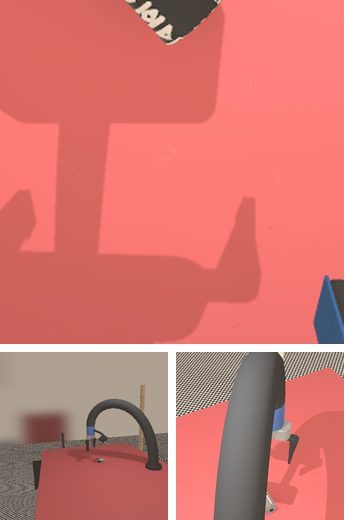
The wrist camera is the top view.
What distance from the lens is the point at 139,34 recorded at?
6.04 inches

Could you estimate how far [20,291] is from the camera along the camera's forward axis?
0.232 metres

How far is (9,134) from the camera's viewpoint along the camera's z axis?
179mm

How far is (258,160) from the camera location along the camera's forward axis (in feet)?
0.592
